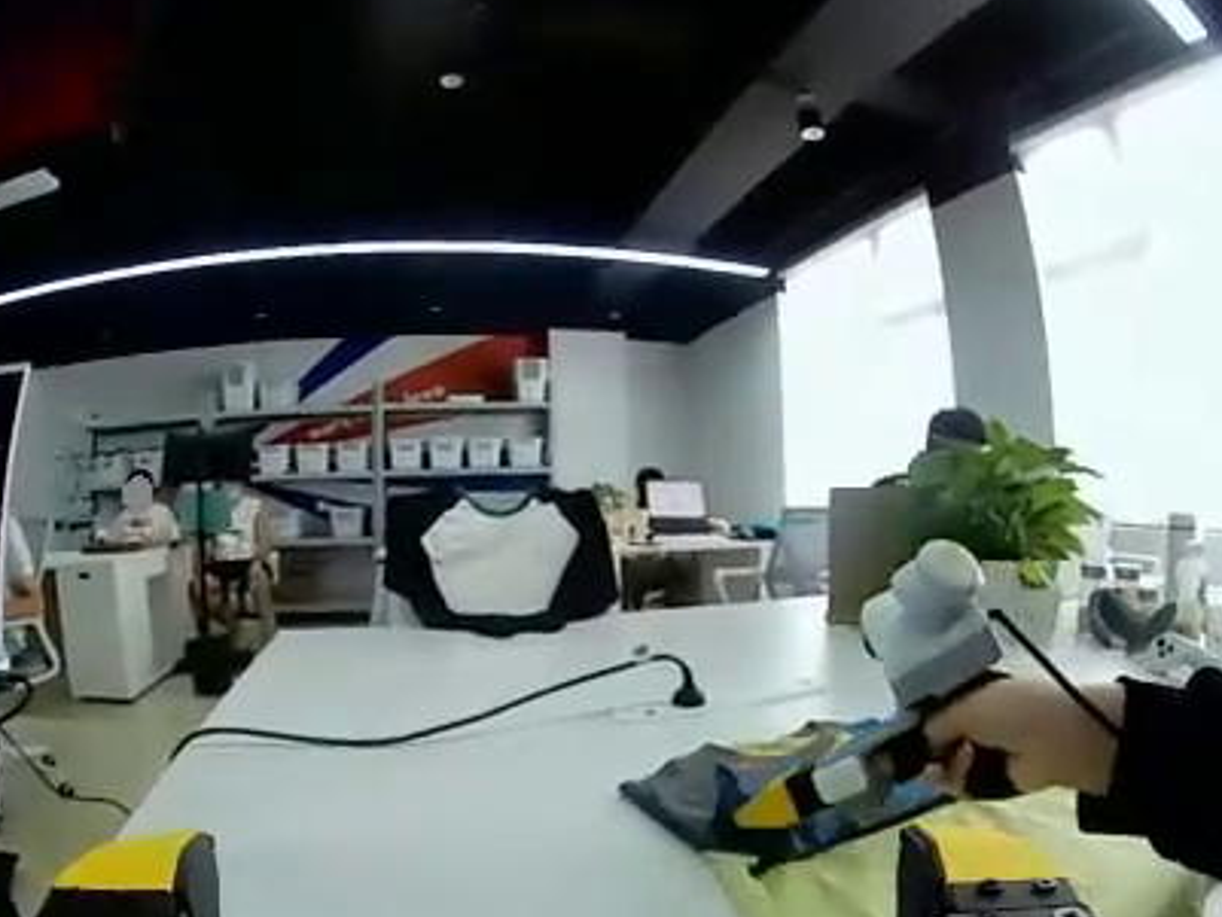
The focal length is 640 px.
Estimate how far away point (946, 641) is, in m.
0.279
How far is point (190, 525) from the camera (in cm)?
349.7
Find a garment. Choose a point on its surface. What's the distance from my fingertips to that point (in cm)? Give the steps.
Where the fingertips would meet: pixel (551, 798), depth: about 12.4 cm
Garment: pixel (470, 568), depth: about 127.9 cm
Forward = object depth - fingertip depth = 127.9 - 12.4 = 115.5 cm
Right of the fingertips: about -18.5 cm
Down from the fingertips: about -1.8 cm
Distance = sqrt(forward^2 + right^2 + down^2) = sqrt(115.5^2 + (-18.5)^2 + (-1.8)^2) = 117.0 cm
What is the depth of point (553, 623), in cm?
114.1
